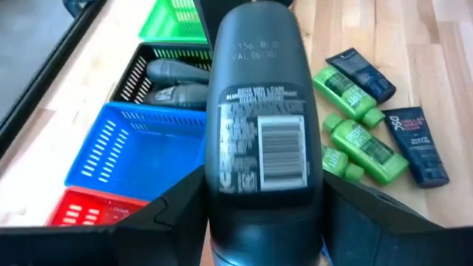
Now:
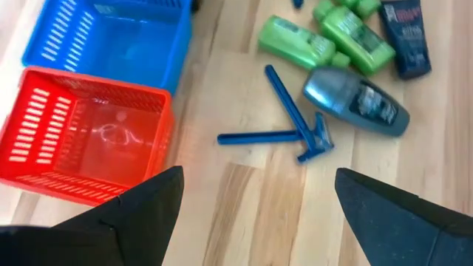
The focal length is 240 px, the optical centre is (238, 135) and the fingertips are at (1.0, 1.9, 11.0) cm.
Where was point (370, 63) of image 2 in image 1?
[384, 174]
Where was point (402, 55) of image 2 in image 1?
[416, 164]
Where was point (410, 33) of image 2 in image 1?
[419, 143]
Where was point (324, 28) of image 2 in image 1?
[335, 140]
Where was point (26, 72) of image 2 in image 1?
[67, 191]
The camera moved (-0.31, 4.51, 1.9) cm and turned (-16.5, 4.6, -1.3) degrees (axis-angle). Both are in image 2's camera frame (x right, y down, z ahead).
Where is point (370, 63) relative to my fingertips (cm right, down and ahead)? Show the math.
Match in image 1: (384, 174)
Lens distortion: small
With the camera's turn undone = (384, 174) rotated by (16.5, -4.6, 1.3) degrees = (358, 107)
Shift in y = 107 − 63 = 44 px
Pixels from centre = 107 − 135 = -28 px
Depth = (focal length × move down − pixels from centre × move ahead) / shift = (240 × 4.51 − (-28) × 1.9) / 44 = (1082.4 − (-53.2)) / 44 = 1135.6 / 44 = 25.8 cm
Right of the camera ≈ 14.4 cm
Down from the camera ≈ -7.7 cm
From the fingertips = (right, down, depth) − fingertips = (14.4, -7.7, 25.8) − (1.0, 1.9, 11.0) = (13.4, -9.6, 14.8) cm
Between the fingers? no
